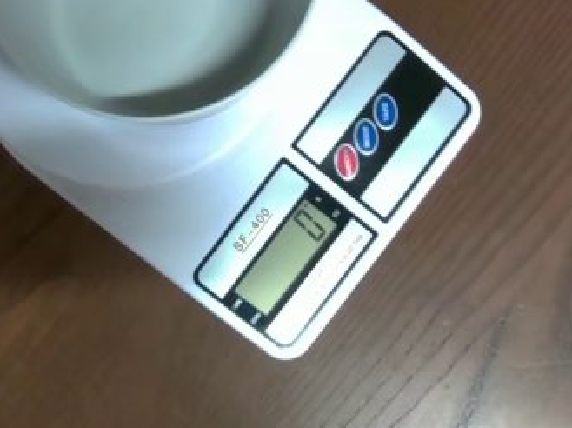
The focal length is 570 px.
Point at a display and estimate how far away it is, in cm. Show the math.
Position in the image: (308, 228)
Edge pixels: (251, 303), (321, 212)
Span in pixels = √((321 - 251)² + (303 - 212)²) = 115 px
Real span ≈ 5.1 cm
Depth = focal length · real span / span in pixels = 570 · 5.1 / 115 = 25.3 cm
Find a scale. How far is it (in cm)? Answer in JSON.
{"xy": [261, 195], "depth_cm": 25.0}
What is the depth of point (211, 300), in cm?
25.0
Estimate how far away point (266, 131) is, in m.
0.249
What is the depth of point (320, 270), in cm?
25.4
